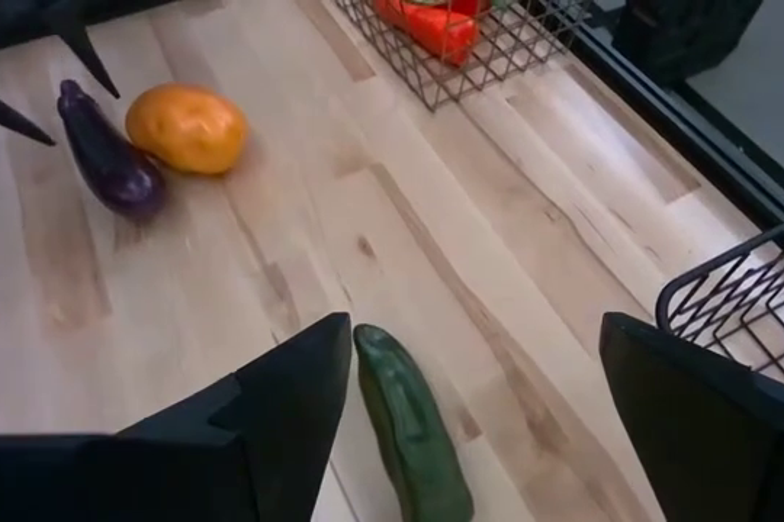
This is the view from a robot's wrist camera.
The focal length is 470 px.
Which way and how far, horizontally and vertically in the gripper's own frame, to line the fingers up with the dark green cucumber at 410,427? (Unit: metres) left by 0.029 metres, down by 0.119 metres
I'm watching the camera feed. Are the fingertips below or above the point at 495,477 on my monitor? above
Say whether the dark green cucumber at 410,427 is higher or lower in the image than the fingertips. lower
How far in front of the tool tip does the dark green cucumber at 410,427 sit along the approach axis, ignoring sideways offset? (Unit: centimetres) ~11.0 centimetres
